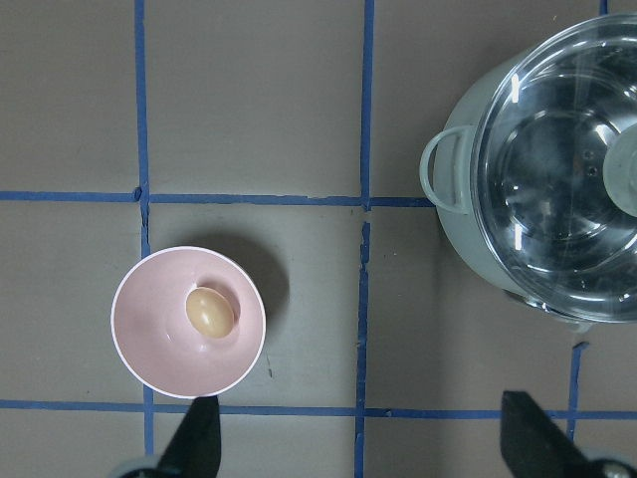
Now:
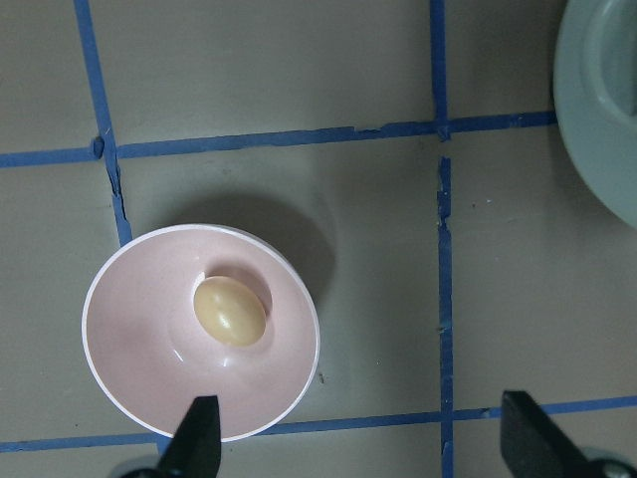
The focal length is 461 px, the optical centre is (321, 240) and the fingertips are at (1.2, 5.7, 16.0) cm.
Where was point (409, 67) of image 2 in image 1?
[346, 161]
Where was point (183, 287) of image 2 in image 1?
[180, 292]
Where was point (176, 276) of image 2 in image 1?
[177, 284]
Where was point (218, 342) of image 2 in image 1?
[199, 333]
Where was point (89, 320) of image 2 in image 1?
[115, 308]
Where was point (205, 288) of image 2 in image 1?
[195, 294]
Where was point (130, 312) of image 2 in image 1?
[143, 306]
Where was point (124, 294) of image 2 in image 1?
[140, 293]
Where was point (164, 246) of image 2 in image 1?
[171, 261]
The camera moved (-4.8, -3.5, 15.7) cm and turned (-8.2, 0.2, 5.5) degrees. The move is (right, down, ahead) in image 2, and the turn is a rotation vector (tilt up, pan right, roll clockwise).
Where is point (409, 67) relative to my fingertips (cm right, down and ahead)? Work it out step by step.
In image 1: (346, 161)
Lens distortion: small
Corrected for the turn = (346, 161) rotated by (8.2, -0.2, -5.5) degrees = (334, 89)
Shift in x = 334 - 409 = -75 px
Pixels from centre = 334 - 321 = 13 px
Depth = (focal length · move right - pixels from centre · move ahead) / shift = (461 · (-4.8) - 13 · 15.7) / (-75) = (-2212.8 - 204.1) / (-75) = -2416.9 / (-75) = 32.2 cm
Right of the camera = (x - centre x) · depth / focal length = (409 - 321) · 32.2 / 461 = 6.1 cm
Down from the camera = (y - centre y) · depth / focal length = (67 - 240) · 32.2 / 461 = -12.1 cm
Offset = (right, down, depth) - fingertips = (6.1, -12.1, 32.2) - (1.2, 5.7, 16.0) = (4.9, -17.8, 16.2) cm
Between the fingers? no
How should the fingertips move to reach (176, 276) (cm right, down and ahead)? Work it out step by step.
In image 1: (177, 284)
Lens distortion: small
Corrected for the turn = (177, 284) rotated by (8.2, -0.2, -5.5) degrees = (178, 232)
Shift in y = 232 - 276 = -44 px
Pixels from centre = 232 - 240 = -8 px
Depth = (focal length · move down - pixels from centre · move ahead) / shift = (461 · (-3.5) - (-8) · 15.7) / (-44) = (-1613.5 - (-125.6)) / (-44) = -1487.9 / (-44) = 33.8 cm
Right of the camera = (x - centre x) · depth / focal length = (176 - 321) · 33.8 / 461 = -10.6 cm
Down from the camera = (y - centre y) · depth / focal length = (276 - 240) · 33.8 / 461 = 2.6 cm
Offset = (right, down, depth) - fingertips = (-10.6, 2.6, 33.8) - (1.2, 5.7, 16.0) = (-11.8, -3.1, 17.8) cm
Between the fingers? no
